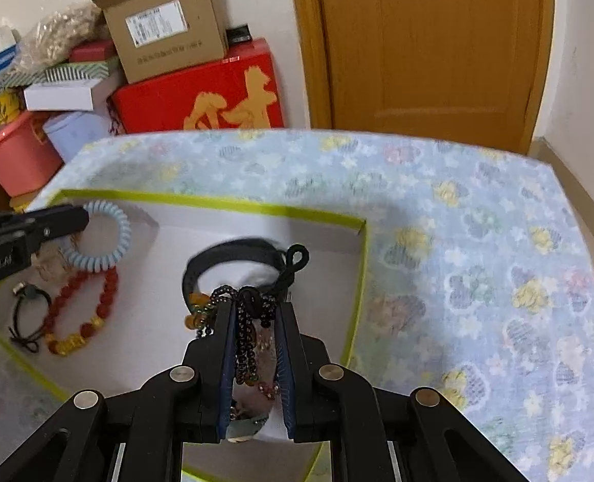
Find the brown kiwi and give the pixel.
I'd need a view that shows the brown kiwi, and this one doesn't.

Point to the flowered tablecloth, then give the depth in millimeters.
[484, 248], 193 millimetres

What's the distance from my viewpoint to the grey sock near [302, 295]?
I don't see the grey sock anywhere in the frame.

